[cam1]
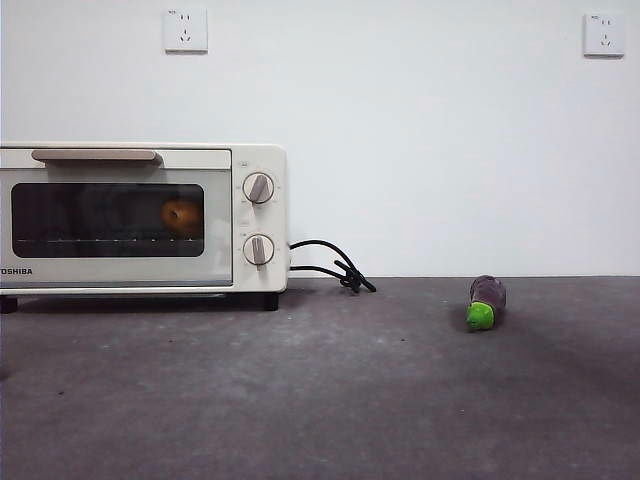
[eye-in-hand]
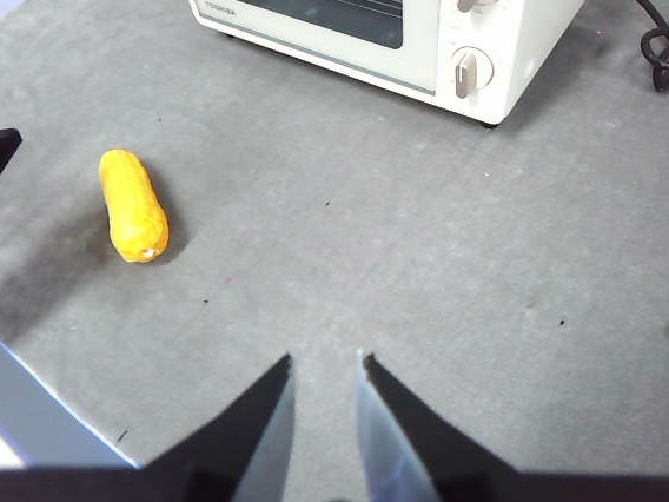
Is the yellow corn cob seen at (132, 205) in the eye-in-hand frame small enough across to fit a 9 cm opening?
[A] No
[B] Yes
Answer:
[B]
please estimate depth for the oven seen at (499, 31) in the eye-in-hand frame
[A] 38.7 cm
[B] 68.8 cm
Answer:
[A]
